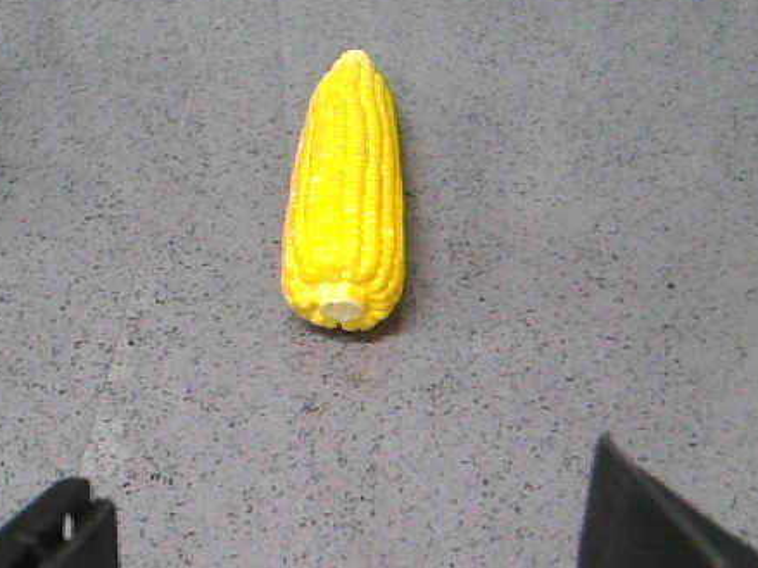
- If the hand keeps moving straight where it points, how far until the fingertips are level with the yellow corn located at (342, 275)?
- roughly 21.7 centimetres
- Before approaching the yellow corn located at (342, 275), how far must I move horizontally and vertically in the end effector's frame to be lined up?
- right by 0.1 centimetres, down by 3.7 centimetres
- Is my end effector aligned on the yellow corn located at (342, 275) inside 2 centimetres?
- no
